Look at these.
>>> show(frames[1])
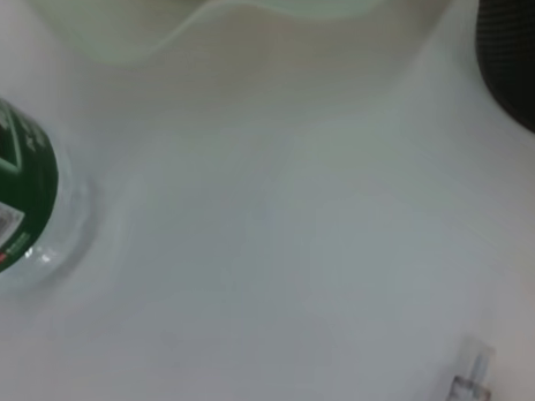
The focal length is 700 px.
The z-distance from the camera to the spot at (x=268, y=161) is two hundred thirty-six millimetres.
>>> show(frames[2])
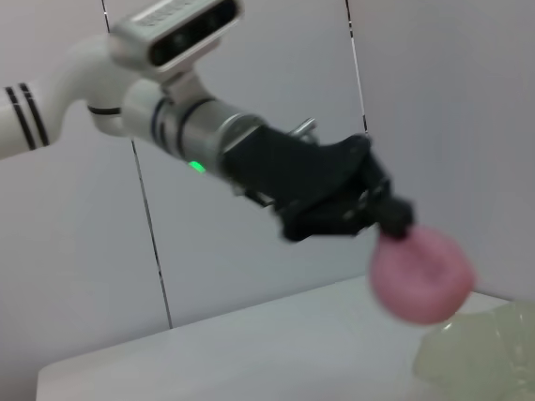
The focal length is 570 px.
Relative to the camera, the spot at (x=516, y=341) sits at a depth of five hundred fifty millimetres.
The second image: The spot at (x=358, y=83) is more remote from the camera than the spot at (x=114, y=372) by two hundred fifty-one millimetres.
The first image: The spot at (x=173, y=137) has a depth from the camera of two hundred forty-seven millimetres.
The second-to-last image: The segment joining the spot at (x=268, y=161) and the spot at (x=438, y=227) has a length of sixty-one millimetres.
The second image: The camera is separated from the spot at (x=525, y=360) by five hundred forty millimetres.
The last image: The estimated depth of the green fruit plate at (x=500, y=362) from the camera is five hundred thirty-eight millimetres.
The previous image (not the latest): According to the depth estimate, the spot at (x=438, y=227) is two hundred sixteen millimetres from the camera.
